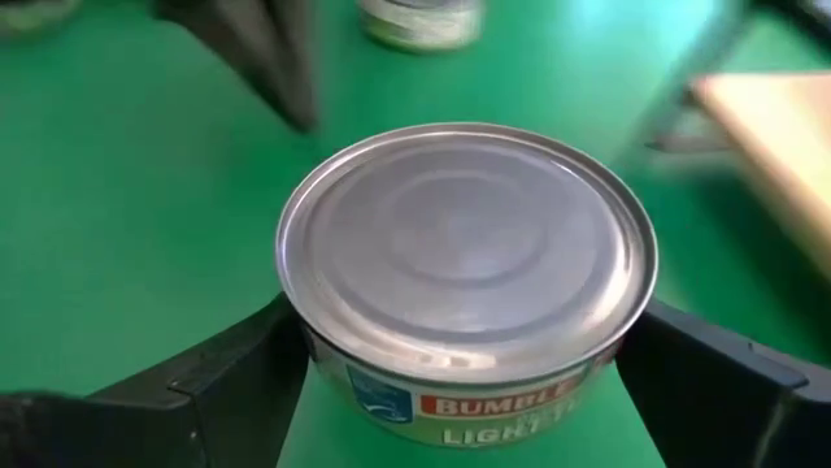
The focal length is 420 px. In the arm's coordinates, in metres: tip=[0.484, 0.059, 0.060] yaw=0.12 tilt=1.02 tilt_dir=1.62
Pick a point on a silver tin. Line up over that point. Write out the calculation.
Silver tin: at (464, 272)
Spot straight below the gripper: (460, 307)
Offset right in the image ~ -0.004 m
Offset up in the image ~ -0.005 m (measured in the arm's xy plane; from this camera angle, the point appears above the landing spot)
Image right, in the arm's axes = (cos(yaw), sin(yaw)) = (cos(0.12), sin(0.12)) = (0.993, 0.120)
Image up, in the arm's axes = (-sin(yaw), cos(yaw)) = (-0.120, 0.993)
Move = offset right * image right + offset up * image up = -0.004 * (0.993, 0.120) + (-0.005) * (-0.120, 0.993) = (-0.003, -0.005) m
Target = tip + move = (0.484, 0.059) + (-0.003, -0.005) = (0.481, 0.054) m
Length of the move = sqrt((-0.003)**2 + (-0.005)**2) = 0.006 m
Lined up before moving (within 0.02 m)? 0.006 < 0.02, so yes
